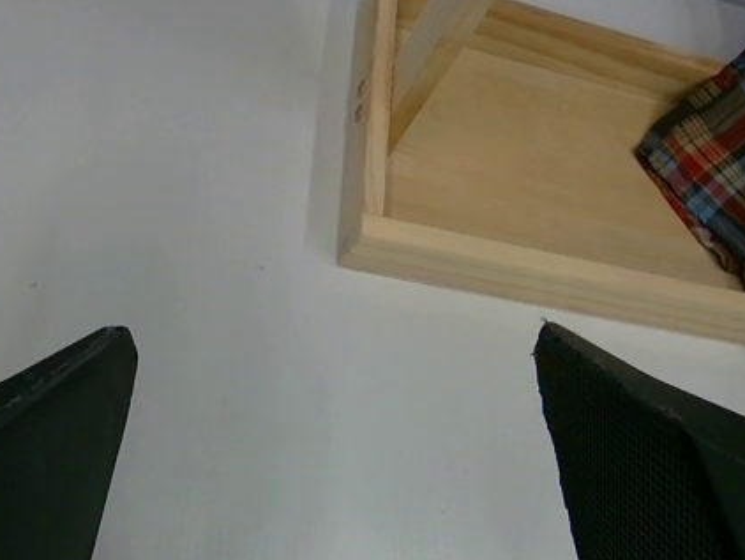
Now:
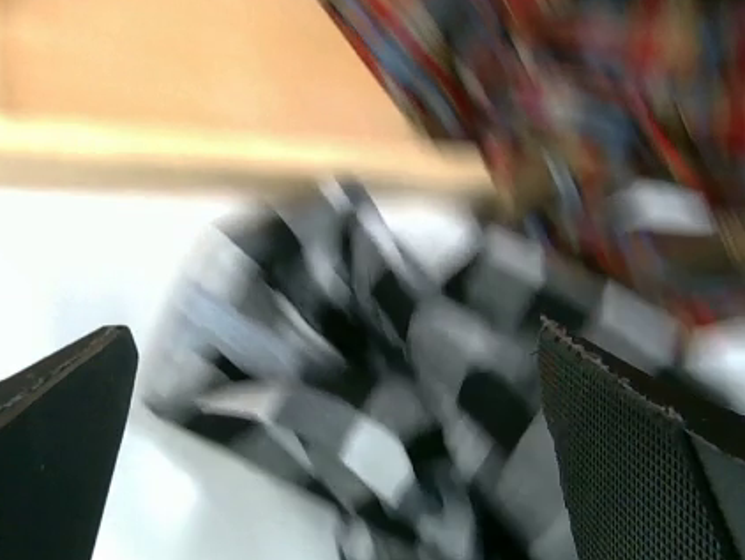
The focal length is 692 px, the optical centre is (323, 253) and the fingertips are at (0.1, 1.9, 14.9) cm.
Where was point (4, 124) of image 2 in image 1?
[384, 225]
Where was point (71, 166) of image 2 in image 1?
[425, 261]
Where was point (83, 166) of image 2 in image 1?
[434, 265]
